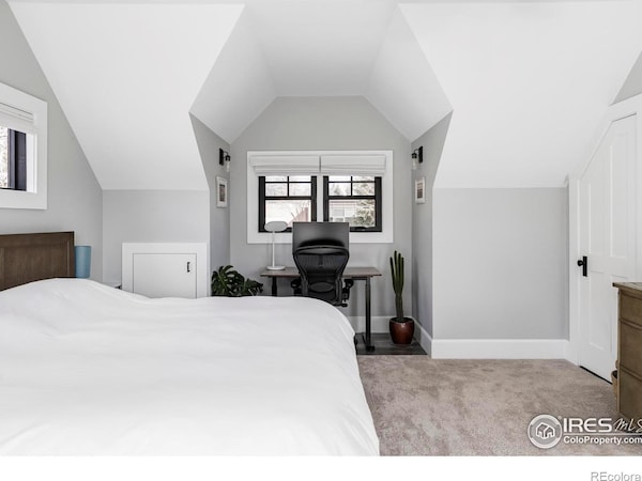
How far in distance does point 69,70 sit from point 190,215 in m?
1.44

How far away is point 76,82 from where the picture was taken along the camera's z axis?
2.93 meters

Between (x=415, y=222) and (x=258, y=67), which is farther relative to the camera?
(x=415, y=222)

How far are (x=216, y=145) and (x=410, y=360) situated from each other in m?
2.81

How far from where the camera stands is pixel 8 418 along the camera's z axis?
1031 mm

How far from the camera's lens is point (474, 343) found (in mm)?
3754

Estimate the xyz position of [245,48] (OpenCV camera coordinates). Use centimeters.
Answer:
(-59, -150, 311)

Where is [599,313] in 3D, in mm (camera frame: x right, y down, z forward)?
(2264, 595, 3271)

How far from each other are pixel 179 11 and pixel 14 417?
2.53 metres

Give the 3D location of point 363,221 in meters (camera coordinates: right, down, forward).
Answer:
(0.50, -0.22, 4.72)

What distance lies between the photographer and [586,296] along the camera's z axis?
3.44 metres

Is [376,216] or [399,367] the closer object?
[399,367]

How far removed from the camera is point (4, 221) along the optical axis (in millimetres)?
2447

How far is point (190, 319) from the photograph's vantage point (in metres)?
2.08

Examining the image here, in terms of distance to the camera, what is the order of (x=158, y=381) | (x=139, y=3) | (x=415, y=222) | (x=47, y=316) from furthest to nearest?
(x=415, y=222)
(x=139, y=3)
(x=47, y=316)
(x=158, y=381)

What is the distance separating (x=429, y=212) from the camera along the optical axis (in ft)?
12.8

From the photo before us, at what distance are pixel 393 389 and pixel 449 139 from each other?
2.10 m

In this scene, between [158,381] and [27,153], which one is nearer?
[158,381]

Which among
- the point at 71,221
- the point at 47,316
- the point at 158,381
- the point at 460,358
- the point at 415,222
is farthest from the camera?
the point at 415,222

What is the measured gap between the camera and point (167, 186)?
367cm

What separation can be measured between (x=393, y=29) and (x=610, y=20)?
143cm

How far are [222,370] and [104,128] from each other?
2.69m

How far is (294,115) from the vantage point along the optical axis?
4587 mm
